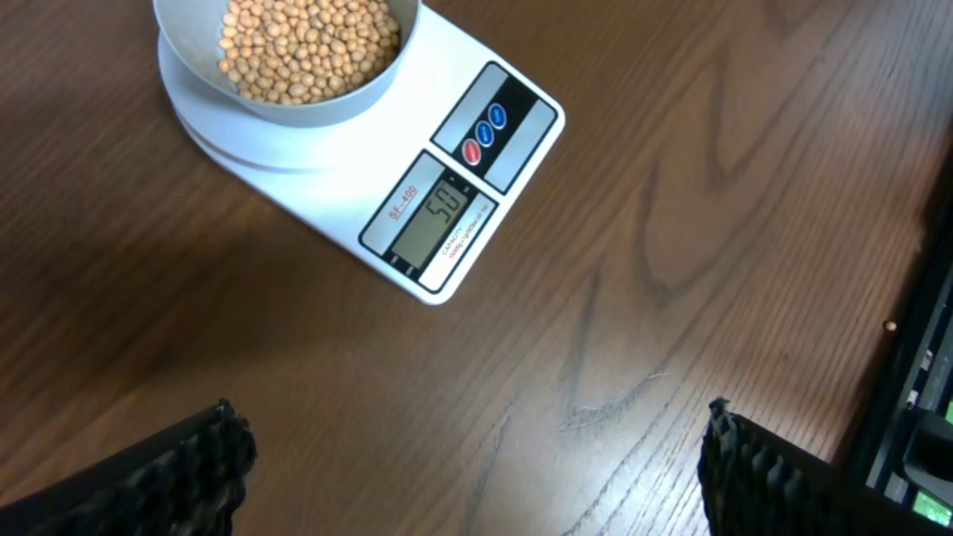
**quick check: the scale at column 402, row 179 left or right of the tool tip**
Left.

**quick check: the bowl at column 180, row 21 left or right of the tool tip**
Left.

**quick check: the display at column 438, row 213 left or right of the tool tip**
Left.

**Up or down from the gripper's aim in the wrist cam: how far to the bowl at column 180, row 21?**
Up by 77 millimetres.

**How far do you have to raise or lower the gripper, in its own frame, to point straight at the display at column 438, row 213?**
Down by 23 millimetres.

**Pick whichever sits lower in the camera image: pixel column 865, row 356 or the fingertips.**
The fingertips.

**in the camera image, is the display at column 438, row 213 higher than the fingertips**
Yes.

